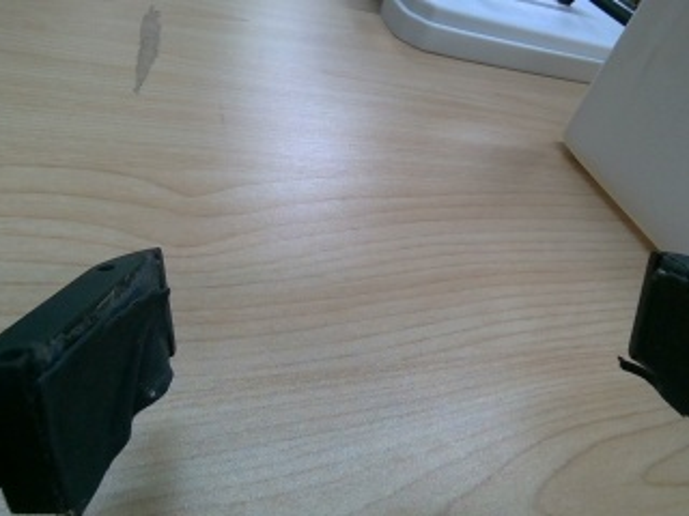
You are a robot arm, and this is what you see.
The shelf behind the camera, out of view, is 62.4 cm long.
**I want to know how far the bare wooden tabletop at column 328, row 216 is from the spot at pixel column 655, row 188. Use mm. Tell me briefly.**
About 166 mm.

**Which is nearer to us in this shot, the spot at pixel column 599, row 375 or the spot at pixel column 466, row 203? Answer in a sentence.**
The spot at pixel column 599, row 375 is closest.

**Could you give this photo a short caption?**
Gripper jaws over an empty tabletop

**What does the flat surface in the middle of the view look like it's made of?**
Light wood or wood-look laminate

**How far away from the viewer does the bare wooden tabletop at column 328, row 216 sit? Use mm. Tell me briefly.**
Looks like 189 mm.

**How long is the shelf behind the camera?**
62.4 cm

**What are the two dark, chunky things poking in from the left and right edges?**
The gripper's fingers

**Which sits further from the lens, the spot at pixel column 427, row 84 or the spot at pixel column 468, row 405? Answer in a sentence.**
The spot at pixel column 427, row 84 is further.

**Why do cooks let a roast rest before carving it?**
Resting helps the meat hold on to its juices when it's cut.

